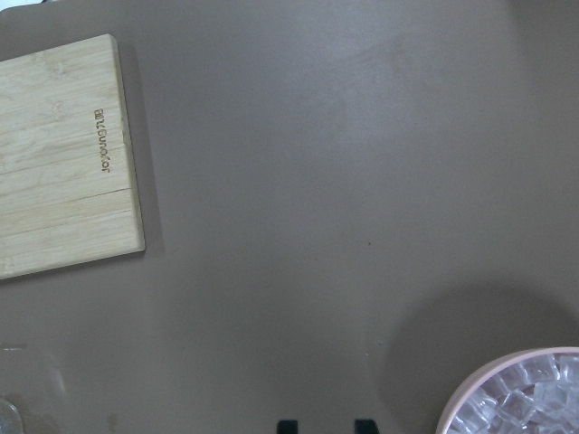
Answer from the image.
camera-to-spot at pixel (545, 323) distance (cm): 38.5
the spot at pixel (466, 255) z distance from camera (cm): 40.0
the spot at pixel (227, 81) distance from viewpoint (cm): 44.9
the spot at pixel (8, 403) to the spot at pixel (93, 268) dist (cm): 16.6
the spot at pixel (10, 268) distance from viewpoint (cm): 43.5
the spot at pixel (8, 403) depth from viewpoint (cm): 43.4
the spot at pixel (256, 253) observed depth (cm): 42.3
the spot at pixel (93, 268) distance from lens (cm): 44.1
